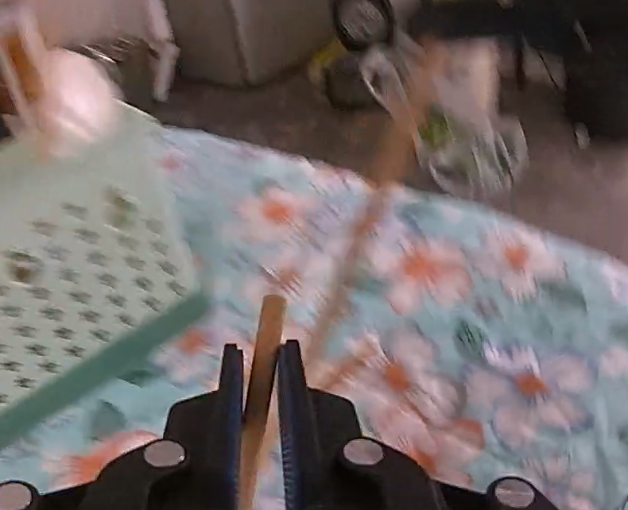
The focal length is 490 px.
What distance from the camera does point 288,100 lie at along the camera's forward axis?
1862mm

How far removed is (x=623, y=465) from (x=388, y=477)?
0.19 metres

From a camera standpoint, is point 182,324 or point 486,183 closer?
point 182,324

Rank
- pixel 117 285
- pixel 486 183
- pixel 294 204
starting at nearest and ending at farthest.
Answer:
pixel 117 285 → pixel 294 204 → pixel 486 183

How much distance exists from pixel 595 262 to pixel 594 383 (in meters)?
0.10

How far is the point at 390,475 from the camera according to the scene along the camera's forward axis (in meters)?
0.07

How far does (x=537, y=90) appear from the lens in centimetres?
169.6

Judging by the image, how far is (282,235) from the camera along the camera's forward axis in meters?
0.35

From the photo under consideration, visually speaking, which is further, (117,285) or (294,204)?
(294,204)

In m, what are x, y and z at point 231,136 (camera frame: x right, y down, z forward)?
(-0.285, -0.419, 1.673)

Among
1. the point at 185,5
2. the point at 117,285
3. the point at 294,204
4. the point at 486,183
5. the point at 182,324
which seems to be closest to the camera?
the point at 117,285

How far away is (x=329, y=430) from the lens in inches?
3.57

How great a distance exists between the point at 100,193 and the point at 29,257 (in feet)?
0.16

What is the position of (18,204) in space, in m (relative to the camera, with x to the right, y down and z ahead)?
(-0.136, -0.023, 0.196)

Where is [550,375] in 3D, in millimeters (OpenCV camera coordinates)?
(128, 64, 236)

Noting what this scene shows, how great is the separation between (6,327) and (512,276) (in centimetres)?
30.0

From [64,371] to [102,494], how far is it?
22.3 centimetres

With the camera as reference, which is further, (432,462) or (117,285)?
(117,285)

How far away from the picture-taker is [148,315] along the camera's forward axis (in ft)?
0.94

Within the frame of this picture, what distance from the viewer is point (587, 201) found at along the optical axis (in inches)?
44.99

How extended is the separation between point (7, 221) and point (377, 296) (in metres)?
0.21

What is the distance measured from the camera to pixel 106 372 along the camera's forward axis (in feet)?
0.89

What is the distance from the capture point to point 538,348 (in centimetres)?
25.0
